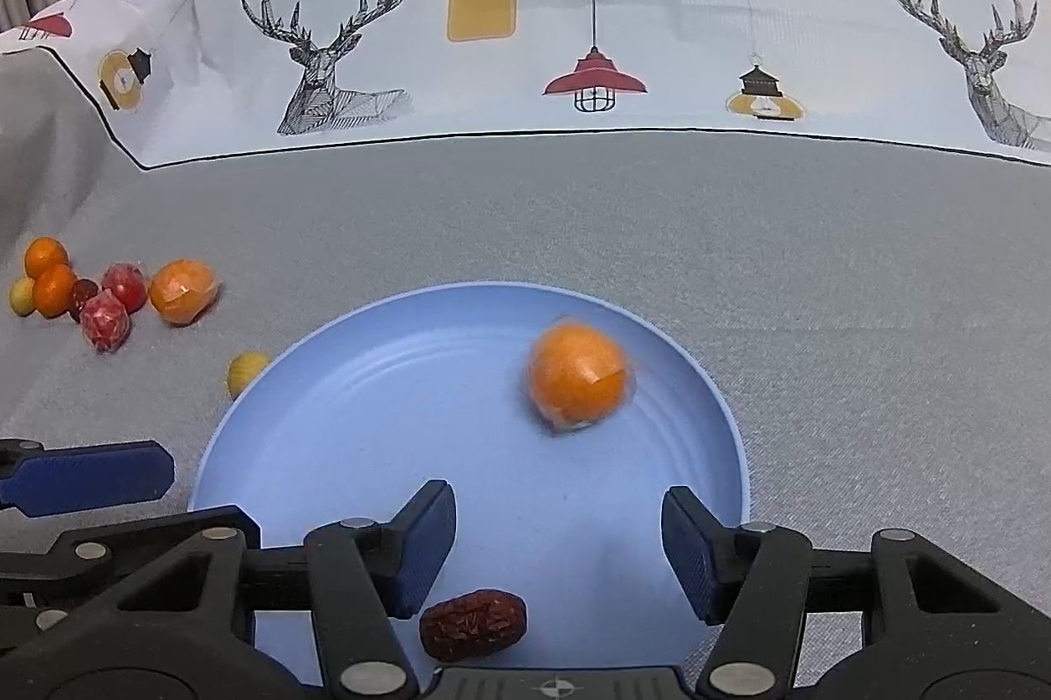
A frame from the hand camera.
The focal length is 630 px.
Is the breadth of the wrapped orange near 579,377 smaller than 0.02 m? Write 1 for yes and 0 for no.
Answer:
0
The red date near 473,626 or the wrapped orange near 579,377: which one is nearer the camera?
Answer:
the red date
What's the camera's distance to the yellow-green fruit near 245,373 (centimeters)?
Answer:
~25.8 cm
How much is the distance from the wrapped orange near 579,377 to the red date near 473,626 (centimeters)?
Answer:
~9.7 cm
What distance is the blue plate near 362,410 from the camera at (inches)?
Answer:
~10.2 in
